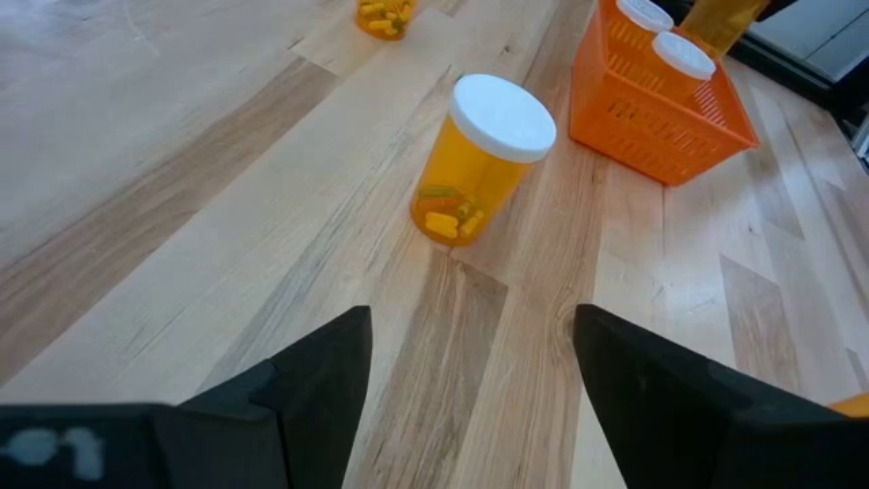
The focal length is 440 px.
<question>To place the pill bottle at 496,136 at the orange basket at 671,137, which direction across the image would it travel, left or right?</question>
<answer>right</answer>
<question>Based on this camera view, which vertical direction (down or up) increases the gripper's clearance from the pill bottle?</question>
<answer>down</answer>
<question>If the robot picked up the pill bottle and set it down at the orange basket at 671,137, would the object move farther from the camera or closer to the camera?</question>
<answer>farther</answer>
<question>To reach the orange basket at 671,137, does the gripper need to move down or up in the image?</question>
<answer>up</answer>
